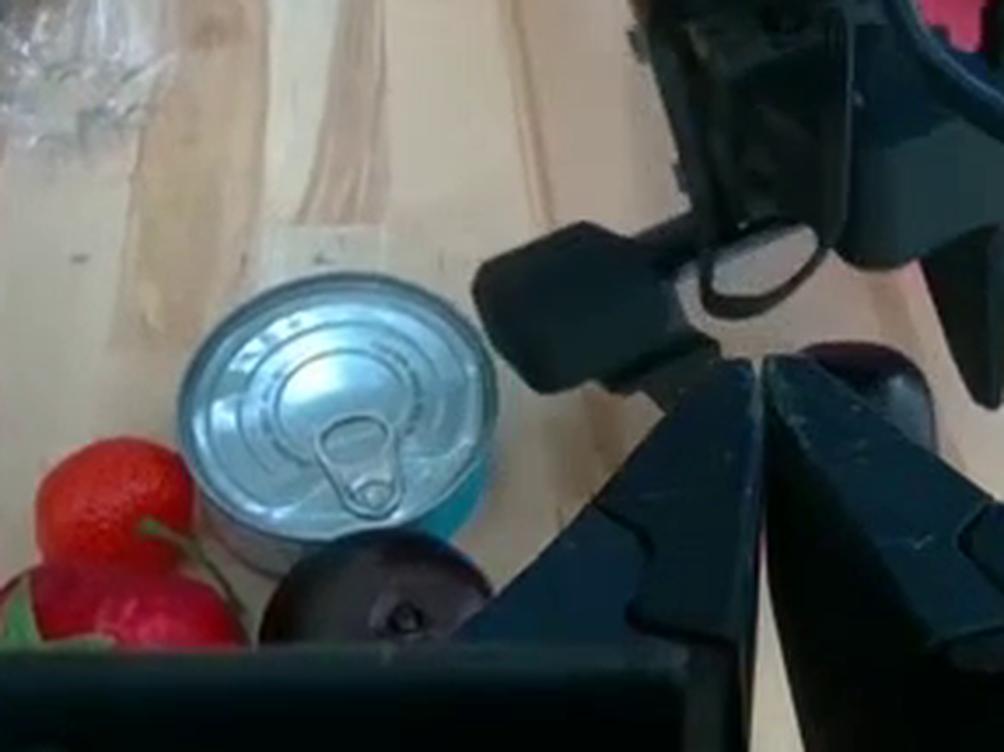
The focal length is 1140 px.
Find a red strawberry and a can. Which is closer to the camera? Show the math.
Red strawberry: at (68, 603), depth: about 24.0 cm
Can: at (341, 389), depth: about 31.9 cm
Compare the depths: 24.0 < 31.9
Closer to the camera: red strawberry
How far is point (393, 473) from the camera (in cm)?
30.4
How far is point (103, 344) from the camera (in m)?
0.349
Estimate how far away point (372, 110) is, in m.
0.430
